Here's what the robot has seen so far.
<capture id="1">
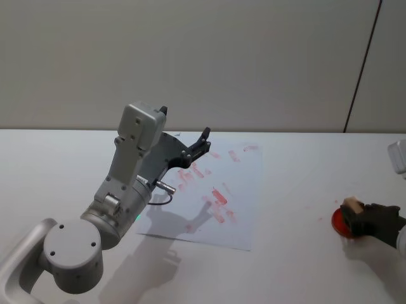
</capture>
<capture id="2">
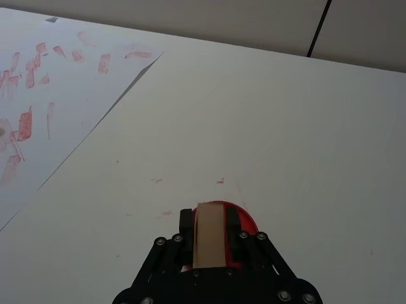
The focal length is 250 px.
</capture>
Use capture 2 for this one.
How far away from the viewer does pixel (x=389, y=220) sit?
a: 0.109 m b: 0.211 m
b
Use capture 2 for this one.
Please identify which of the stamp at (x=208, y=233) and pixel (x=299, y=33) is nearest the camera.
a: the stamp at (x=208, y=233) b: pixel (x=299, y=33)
a
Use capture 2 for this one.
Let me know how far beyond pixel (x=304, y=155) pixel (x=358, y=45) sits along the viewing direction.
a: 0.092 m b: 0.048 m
a
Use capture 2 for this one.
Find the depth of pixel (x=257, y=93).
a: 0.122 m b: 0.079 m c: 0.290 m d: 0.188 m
c
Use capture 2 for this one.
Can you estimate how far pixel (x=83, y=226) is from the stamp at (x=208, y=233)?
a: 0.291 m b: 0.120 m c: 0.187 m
b
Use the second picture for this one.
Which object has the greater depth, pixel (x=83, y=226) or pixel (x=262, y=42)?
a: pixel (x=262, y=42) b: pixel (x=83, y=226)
a
